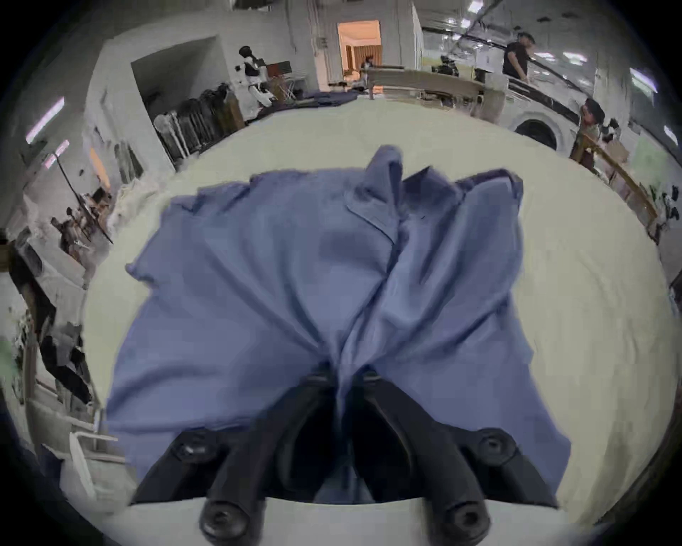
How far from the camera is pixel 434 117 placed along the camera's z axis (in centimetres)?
43.1

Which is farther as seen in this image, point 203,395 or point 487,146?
point 487,146

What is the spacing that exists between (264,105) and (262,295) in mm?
3595

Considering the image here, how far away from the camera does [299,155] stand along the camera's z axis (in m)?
0.276

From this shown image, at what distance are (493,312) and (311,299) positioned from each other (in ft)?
0.521

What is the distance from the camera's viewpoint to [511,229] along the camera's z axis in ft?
0.452

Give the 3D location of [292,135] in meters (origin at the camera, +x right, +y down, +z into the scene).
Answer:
(-0.102, -0.288, 0.352)

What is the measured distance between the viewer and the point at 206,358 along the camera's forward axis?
13.7cm

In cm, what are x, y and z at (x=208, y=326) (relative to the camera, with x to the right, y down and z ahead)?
(-12.0, 4.8, 15.3)

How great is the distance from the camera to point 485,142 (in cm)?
32.0

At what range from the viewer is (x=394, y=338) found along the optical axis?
14.4 cm

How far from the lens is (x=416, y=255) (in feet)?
0.524

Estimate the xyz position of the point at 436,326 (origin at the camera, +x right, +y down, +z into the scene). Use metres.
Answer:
(0.074, 0.041, 0.142)

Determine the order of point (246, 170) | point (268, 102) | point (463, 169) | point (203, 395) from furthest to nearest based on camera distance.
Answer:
point (268, 102), point (246, 170), point (463, 169), point (203, 395)

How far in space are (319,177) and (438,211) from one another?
0.136 metres

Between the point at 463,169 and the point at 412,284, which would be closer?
the point at 412,284

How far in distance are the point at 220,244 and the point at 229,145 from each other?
0.385 metres

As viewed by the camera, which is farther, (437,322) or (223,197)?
(223,197)

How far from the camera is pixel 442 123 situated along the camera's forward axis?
391 millimetres

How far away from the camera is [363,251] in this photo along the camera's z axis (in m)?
0.169

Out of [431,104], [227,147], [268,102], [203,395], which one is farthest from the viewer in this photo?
[268,102]

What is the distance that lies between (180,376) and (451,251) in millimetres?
256

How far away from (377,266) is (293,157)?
0.232m
